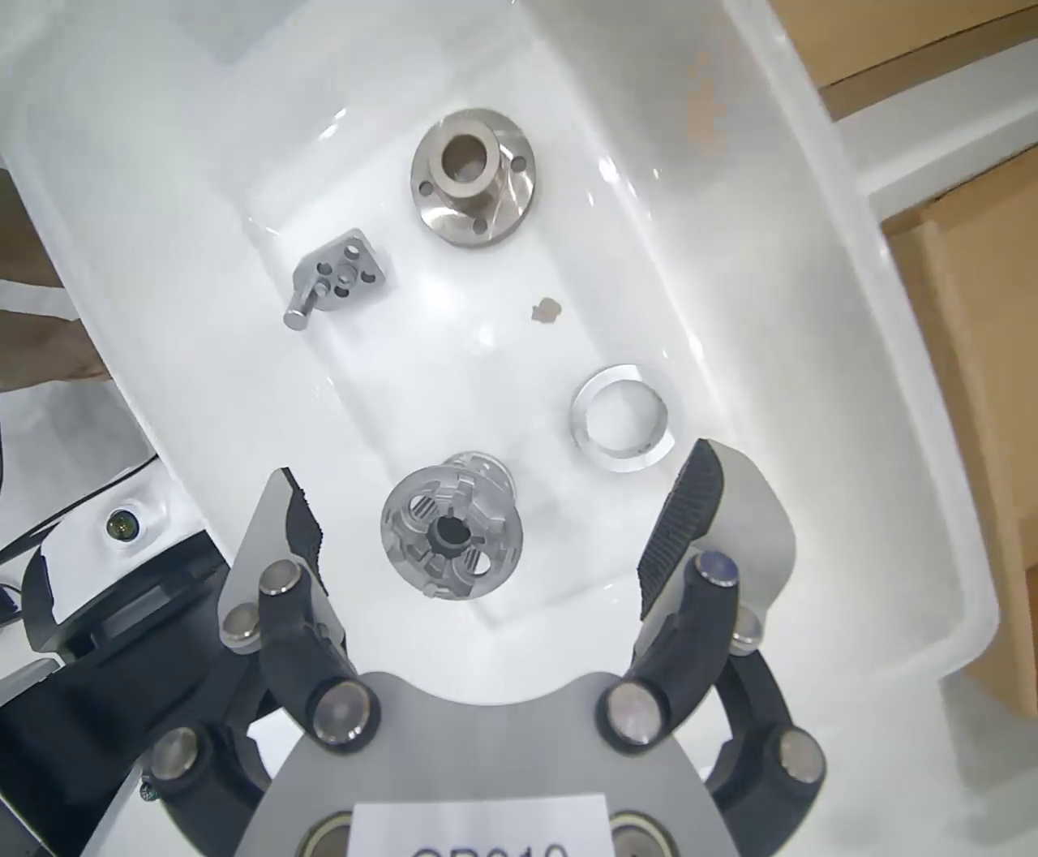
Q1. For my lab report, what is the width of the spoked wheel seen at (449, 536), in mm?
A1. 57mm

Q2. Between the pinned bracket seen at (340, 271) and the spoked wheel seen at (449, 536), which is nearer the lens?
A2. The spoked wheel sits closer.

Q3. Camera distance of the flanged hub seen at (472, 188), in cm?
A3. It's 16.6cm away.

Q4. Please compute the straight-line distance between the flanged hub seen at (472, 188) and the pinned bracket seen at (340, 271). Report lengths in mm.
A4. They're about 74mm apart.

